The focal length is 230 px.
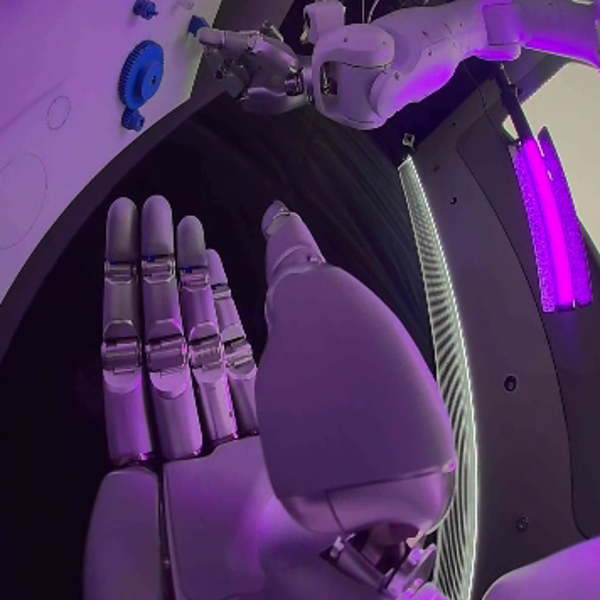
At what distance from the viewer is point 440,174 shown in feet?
6.819

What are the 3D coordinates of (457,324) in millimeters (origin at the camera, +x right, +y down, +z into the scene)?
(1173, 141, 1477)

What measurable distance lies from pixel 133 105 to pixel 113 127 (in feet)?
0.103

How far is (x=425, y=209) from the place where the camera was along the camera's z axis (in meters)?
2.155

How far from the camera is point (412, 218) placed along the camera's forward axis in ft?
7.553

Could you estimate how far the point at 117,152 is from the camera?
7.89 inches

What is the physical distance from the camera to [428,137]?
240.8 centimetres

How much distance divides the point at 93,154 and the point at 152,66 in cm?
9.6

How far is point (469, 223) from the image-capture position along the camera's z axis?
1621 mm

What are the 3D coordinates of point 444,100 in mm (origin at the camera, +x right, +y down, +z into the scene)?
(1755, -1878, 2033)

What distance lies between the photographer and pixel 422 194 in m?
2.274

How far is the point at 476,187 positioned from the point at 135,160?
7.756 feet

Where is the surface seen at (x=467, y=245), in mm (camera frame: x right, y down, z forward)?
(1385, -357, 1588)

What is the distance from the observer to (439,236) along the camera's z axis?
1898 mm

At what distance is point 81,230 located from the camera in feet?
0.665

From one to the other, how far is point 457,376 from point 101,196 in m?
1.764
